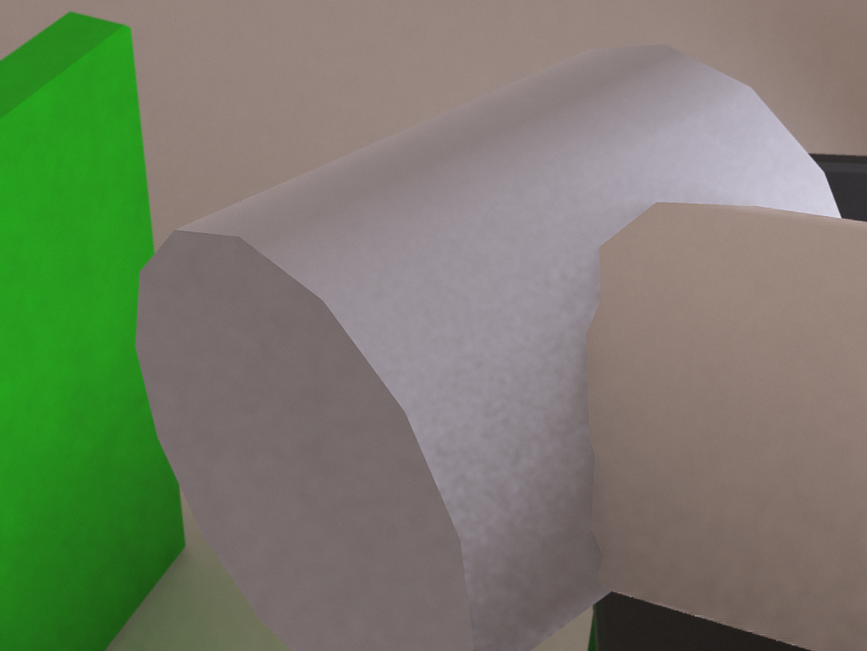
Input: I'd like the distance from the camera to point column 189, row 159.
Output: Roughly 267.7 cm.
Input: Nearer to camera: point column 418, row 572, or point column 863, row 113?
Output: Point column 418, row 572.
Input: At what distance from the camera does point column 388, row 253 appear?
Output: Roughly 25.7 cm.
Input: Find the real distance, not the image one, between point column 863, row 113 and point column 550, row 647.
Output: Roughly 149.7 cm.
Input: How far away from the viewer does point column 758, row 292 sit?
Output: Roughly 25.4 cm.
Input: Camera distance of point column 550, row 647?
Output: Roughly 183.2 cm.
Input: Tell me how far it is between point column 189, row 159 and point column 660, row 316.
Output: Roughly 248.3 cm.
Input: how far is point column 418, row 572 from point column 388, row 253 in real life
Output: Roughly 5.6 cm.
